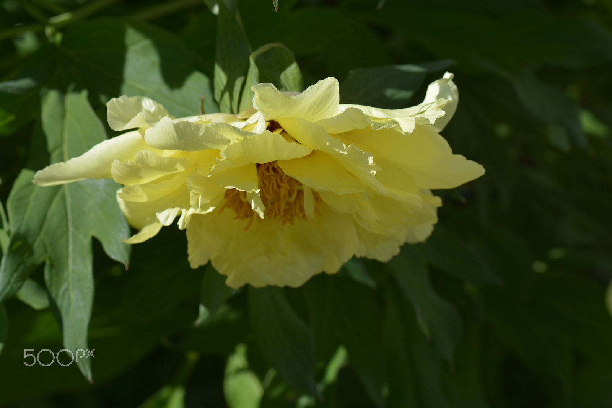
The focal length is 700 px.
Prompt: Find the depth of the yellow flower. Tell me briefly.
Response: Close to 10.6 in.

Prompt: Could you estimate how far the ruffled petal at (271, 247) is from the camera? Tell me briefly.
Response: 11.1 in or so.

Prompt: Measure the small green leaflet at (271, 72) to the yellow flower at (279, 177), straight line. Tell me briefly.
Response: About 1.6 in apart.

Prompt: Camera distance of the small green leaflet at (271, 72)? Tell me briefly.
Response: That's 10.4 in.

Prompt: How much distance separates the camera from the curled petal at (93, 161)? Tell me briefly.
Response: I'd estimate 9.7 in.

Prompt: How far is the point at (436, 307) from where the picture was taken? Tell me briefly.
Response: Around 13.9 in.

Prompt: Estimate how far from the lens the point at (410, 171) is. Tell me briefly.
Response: 10.3 in, roughly.

